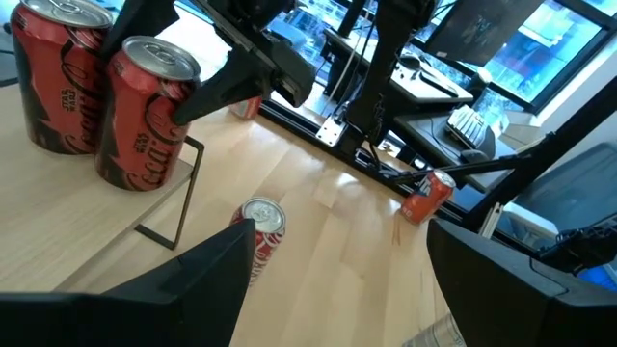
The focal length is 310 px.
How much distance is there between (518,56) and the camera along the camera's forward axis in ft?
10.273

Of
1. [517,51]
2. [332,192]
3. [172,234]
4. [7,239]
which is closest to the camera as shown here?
[7,239]

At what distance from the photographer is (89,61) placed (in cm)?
22.4

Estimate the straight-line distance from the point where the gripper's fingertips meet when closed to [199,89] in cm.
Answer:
17.5

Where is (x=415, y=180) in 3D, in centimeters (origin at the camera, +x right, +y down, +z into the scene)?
(25.5, 1.0, 76.0)

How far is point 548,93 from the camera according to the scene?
3.111 metres

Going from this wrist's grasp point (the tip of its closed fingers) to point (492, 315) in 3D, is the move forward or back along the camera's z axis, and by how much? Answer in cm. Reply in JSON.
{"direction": "back", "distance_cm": 3.7}

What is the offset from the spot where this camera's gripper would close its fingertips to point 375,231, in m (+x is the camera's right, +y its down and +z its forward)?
(0.120, 0.092, 0.521)

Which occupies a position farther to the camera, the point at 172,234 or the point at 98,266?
the point at 172,234

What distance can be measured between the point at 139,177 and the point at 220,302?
0.226m

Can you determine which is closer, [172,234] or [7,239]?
[7,239]

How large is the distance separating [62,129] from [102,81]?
5.6cm

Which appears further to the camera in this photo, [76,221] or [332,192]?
[332,192]

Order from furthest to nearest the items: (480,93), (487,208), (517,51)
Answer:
(517,51)
(480,93)
(487,208)

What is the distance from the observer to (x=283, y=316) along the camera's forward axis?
415mm

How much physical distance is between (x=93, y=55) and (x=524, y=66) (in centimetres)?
387.3

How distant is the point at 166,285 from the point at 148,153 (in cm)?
21.9

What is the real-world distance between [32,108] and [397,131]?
92.3cm

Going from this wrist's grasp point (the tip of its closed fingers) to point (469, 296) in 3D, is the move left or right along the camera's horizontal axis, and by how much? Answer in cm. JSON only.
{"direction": "right", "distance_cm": 3.2}

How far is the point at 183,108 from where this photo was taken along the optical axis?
0.757 ft

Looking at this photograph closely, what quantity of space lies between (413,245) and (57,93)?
619 mm

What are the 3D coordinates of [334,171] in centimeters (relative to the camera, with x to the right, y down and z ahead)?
(5.3, -1.3, 73.3)

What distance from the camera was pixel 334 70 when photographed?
49.19 inches

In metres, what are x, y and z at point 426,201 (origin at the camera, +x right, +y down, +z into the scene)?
(0.249, 0.054, 0.672)

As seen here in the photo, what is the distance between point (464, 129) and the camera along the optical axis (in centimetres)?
109.4

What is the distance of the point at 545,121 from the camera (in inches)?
122.57

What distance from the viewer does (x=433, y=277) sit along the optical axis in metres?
0.604
